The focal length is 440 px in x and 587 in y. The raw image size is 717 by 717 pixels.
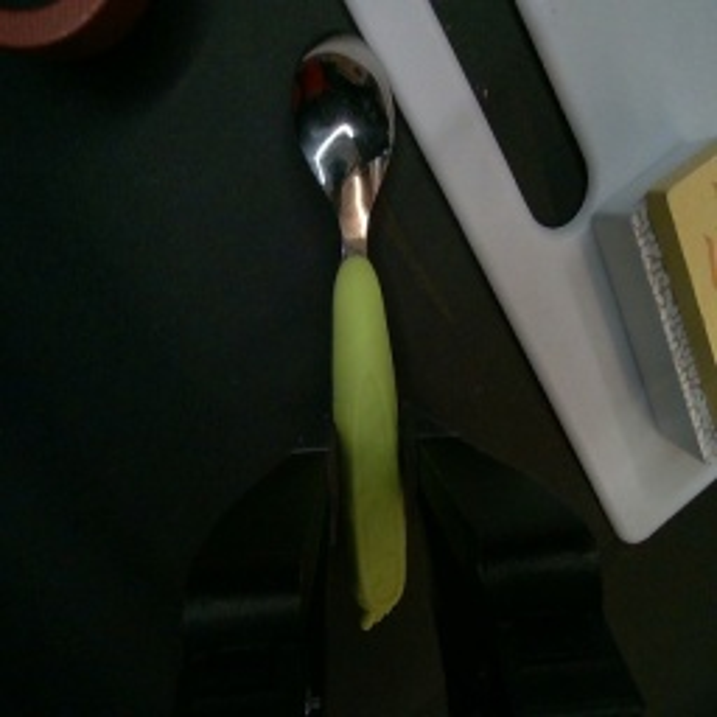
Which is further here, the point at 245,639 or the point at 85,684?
the point at 85,684

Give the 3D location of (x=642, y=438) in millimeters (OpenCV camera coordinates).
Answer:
(106, 21, 163)

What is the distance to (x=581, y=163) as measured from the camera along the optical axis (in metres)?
0.147

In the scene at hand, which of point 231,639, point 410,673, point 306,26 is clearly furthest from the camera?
point 410,673

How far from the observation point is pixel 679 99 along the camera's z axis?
0.143 metres

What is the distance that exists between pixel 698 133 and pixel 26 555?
0.868ft

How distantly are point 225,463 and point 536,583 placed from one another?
11.9 centimetres

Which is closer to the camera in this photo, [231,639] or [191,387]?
[231,639]

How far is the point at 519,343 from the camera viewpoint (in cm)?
15.7

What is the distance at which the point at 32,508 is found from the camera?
162mm

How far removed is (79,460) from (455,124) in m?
0.159

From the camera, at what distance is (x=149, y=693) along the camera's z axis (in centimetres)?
17.7

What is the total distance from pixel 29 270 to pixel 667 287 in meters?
0.206

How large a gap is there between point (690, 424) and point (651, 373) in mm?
17

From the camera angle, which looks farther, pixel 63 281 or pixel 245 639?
pixel 63 281

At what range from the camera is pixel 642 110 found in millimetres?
143

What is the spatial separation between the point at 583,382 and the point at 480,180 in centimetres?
6.7

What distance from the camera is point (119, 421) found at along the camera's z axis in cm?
15.7

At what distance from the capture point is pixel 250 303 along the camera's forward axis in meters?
0.152

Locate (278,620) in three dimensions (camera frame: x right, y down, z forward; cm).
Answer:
(-1.3, 3.1, 7.0)

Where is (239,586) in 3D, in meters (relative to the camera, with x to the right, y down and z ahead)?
(-0.019, 0.027, 0.070)

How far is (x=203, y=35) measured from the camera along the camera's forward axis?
0.137 metres

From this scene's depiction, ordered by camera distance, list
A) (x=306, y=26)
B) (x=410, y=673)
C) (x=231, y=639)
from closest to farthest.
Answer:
(x=231, y=639)
(x=306, y=26)
(x=410, y=673)
